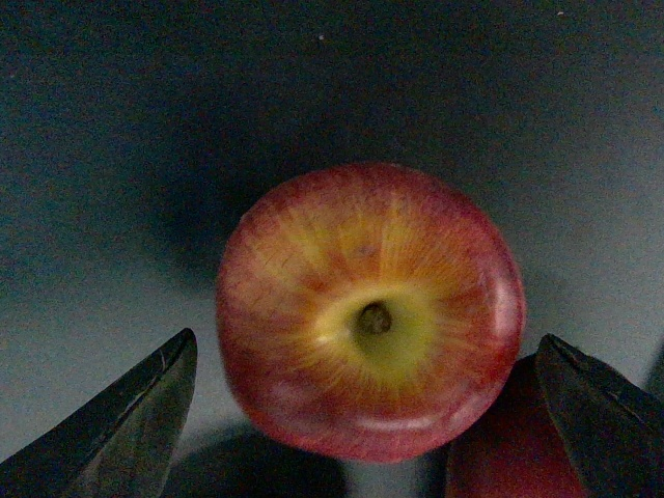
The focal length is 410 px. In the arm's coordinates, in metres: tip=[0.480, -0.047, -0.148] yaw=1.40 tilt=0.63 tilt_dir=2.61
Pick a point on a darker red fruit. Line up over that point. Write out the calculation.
Darker red fruit: at (498, 457)
Where the gripper would land: (364, 346)
Error right in the picture ≈ 0.048 m
Error up in the picture ≈ -0.036 m
Picture right, in the arm's axes = (cos(yaw), sin(yaw)) = (cos(1.40), sin(1.40)) = (0.170, 0.985)
Picture up, in the arm's axes = (-sin(yaw), cos(yaw)) = (-0.985, 0.170)
Move = error right · picture right + error up · picture up = 0.048 · (0.170, 0.985) + (-0.036) · (-0.985, 0.170) = (0.044, 0.041) m
Goal = tip + move = (0.480, -0.047) + (0.044, 0.041) = (0.524, -0.006) m
Length of the move = √(0.044² + 0.041²) = 0.060 m
Lined up already (within 0.02 m)? 0.060 ≥ 0.02, so no
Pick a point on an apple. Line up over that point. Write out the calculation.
Apple: at (368, 311)
Where the gripper would land: (364, 346)
Error right in the picture ≈ -0.003 m
Error up in the picture ≈ 0.009 m
Picture right, in the arm's axes = (cos(yaw), sin(yaw)) = (cos(1.40), sin(1.40)) = (0.170, 0.985)
Picture up, in the arm's axes = (-sin(yaw), cos(yaw)) = (-0.985, 0.170)
Move = error right · picture right + error up · picture up = -0.003 · (0.170, 0.985) + 0.009 · (-0.985, 0.170) = (-0.009, -0.001) m
Goal = tip + move = (0.480, -0.047) + (-0.009, -0.001) = (0.471, -0.048) m
Length of the move = √((-0.009)² + (-0.001)²) = 0.009 m
Lined up already (within 0.02 m)? 0.009 < 0.02, so yes
